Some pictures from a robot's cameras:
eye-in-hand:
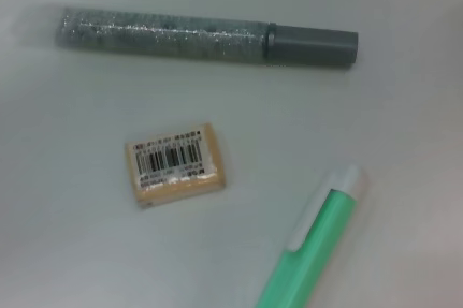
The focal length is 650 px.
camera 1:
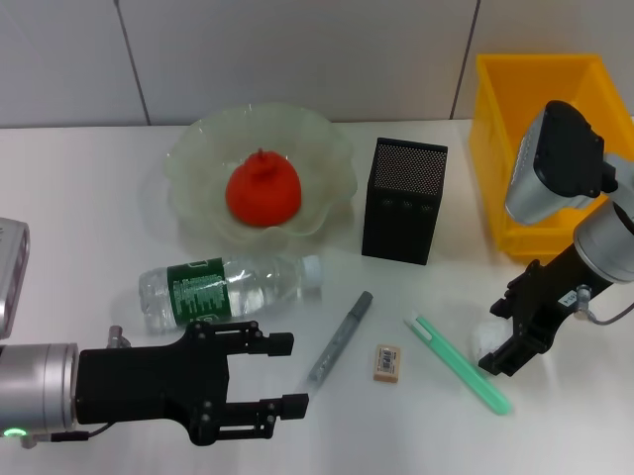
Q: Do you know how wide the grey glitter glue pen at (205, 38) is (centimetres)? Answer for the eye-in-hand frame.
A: Roughly 1.6cm
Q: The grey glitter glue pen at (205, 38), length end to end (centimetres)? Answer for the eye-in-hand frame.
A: Roughly 13.1cm
